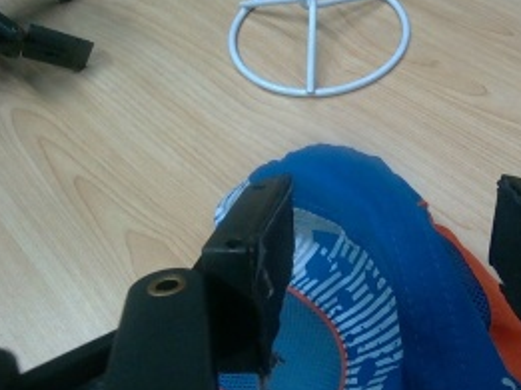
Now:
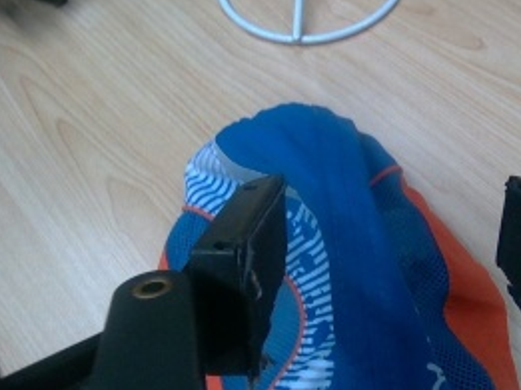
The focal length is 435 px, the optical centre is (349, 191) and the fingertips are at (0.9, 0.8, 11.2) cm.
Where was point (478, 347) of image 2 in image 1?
out of view
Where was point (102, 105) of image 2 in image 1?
[121, 160]
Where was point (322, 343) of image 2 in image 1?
[369, 380]
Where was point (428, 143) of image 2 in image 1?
[445, 182]
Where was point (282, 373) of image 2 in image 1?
out of view
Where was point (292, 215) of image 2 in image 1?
[327, 250]
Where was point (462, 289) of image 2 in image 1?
[501, 318]
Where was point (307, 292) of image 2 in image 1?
[346, 330]
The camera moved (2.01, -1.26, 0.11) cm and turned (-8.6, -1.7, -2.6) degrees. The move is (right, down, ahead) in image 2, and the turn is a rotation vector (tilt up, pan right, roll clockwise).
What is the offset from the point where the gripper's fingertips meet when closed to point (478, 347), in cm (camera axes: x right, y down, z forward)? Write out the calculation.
Same point in image 1: out of view, so can't triangulate
Depth by eye ≈ 18.0 cm
Right of the camera = (x - centre x) × depth / focal length = (478 - 349) × 18.0 / 435 = 5.3 cm
Down from the camera = (y - centre y) × depth / focal length = (347 - 191) × 18.0 / 435 = 6.5 cm
From the fingertips = (right, down, depth) - fingertips = (5.3, 6.5, 18.0) - (0.9, 0.8, 11.2) = (4.4, 5.7, 6.8) cm
Between the fingers? no
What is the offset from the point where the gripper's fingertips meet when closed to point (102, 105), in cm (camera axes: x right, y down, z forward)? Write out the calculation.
Same point in image 1: (121, 160)
Lens distortion: small
With the camera's turn undone = (121, 160) rotated by (8.6, 1.7, 2.6) degrees = (135, 84)
Disparity in x = 135 - 102 = 33 px
Pixels from centre = 135 - 349 = -214 px
Depth = (focal length × move right - pixels from centre × move ahead) / disparity = (435 × 2.01 - (-214) × 0.11) / 33 = (874.35 - (-23.54)) / 33 = 897.89 / 33 = 27.2 cm
Right of the camera ≈ -15.6 cm
Down from the camera ≈ -5.4 cm
From the fingertips = (right, down, depth) - fingertips = (-15.6, -5.4, 27.2) - (0.9, 0.8, 11.2) = (-16.5, -6.2, 16.0) cm
Between the fingers? no
